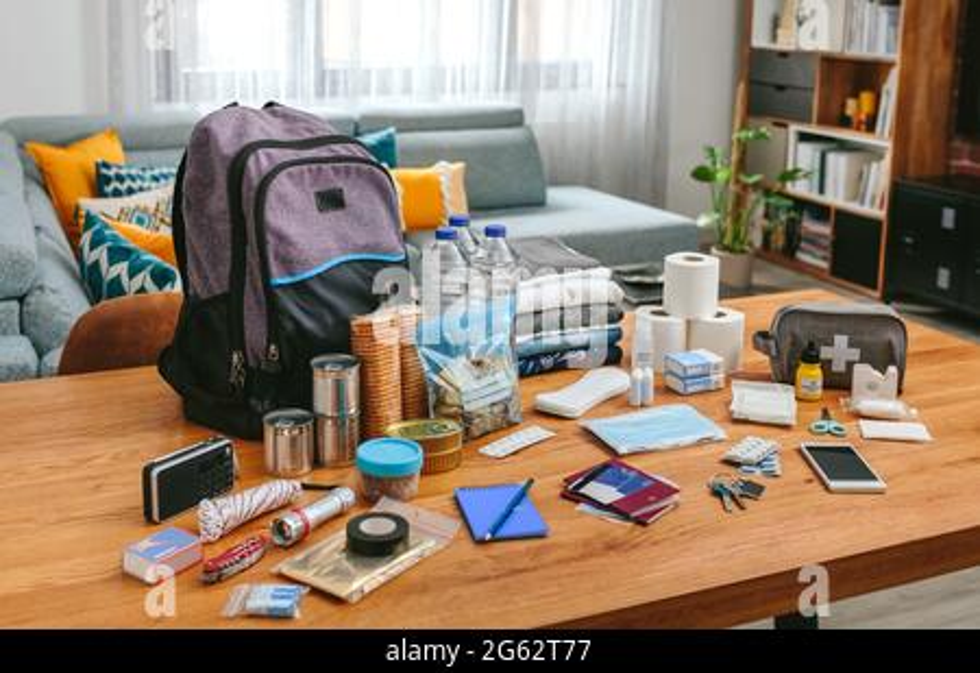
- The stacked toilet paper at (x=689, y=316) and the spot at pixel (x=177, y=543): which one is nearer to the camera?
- the spot at pixel (x=177, y=543)
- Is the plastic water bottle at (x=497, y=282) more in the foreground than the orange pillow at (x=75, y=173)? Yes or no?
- yes
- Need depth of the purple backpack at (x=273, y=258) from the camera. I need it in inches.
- approximately 99 inches
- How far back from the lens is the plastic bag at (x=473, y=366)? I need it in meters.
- approximately 2.58 meters
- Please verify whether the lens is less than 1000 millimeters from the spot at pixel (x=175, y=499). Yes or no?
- no
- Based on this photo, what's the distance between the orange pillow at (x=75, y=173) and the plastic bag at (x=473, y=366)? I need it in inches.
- approximately 97 inches
